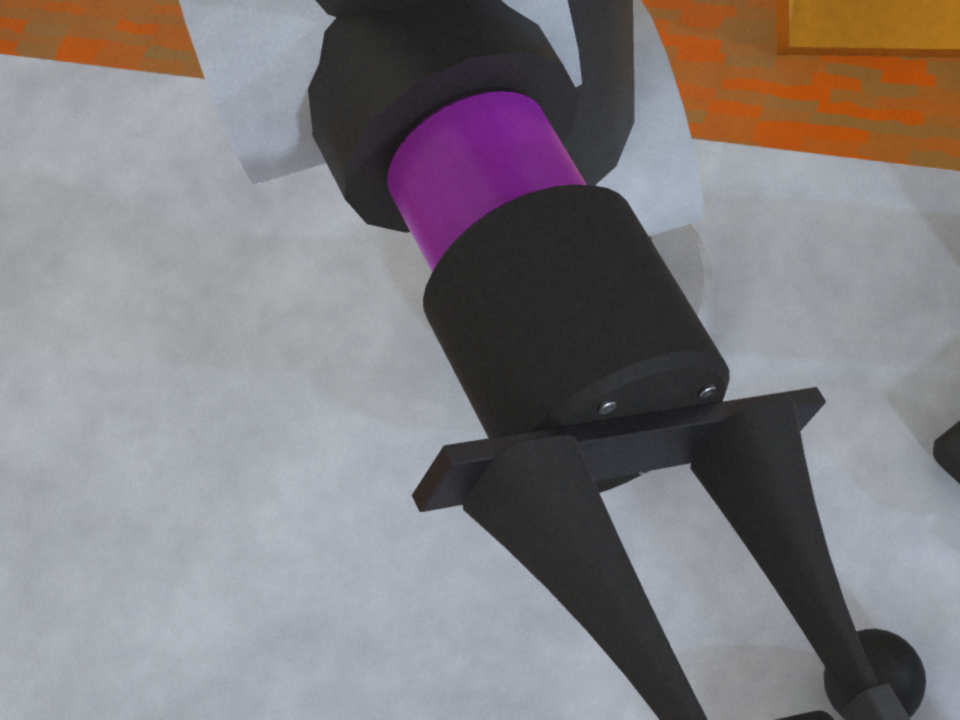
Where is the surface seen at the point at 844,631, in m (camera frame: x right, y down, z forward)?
(0.093, 0.069, 0.434)

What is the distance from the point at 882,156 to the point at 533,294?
1.327 meters

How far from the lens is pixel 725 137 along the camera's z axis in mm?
1741

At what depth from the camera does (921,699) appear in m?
0.713

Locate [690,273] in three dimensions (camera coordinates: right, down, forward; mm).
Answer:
(102, -42, 823)

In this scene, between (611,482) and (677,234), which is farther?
(677,234)

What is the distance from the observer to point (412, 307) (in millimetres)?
882

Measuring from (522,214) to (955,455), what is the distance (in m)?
0.384

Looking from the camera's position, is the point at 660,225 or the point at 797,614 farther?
the point at 660,225

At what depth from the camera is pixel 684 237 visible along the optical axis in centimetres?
83.4

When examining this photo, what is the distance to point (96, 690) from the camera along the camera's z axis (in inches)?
31.66

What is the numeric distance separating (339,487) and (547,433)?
16.47 inches

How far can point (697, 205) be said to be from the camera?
28.01 inches

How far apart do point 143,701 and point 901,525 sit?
1.183 ft

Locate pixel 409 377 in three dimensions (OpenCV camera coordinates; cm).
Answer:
(-3.6, 0.9, 86.1)

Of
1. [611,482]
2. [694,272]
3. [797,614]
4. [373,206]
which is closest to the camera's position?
[797,614]

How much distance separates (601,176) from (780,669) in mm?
237

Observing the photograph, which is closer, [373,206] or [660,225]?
[373,206]

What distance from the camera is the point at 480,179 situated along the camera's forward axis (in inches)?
18.47

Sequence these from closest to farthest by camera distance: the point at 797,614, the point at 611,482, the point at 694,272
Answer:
the point at 797,614 < the point at 611,482 < the point at 694,272

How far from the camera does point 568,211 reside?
454 mm

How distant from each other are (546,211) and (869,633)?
34.1cm

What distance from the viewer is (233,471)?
0.851 metres
